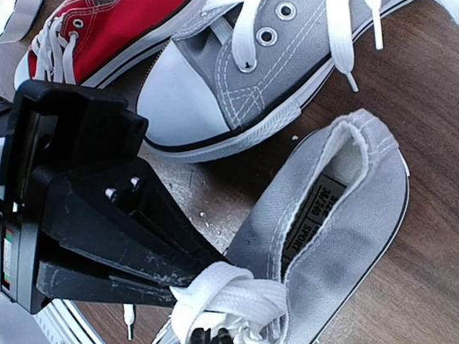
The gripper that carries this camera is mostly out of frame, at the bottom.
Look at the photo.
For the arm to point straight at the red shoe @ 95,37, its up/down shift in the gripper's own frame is 12.1cm up.
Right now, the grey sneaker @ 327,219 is 6.2cm from the gripper tips.
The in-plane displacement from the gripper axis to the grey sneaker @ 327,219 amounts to 4.4cm to the right and 3.6cm up.
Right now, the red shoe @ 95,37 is 21.6cm from the gripper tips.
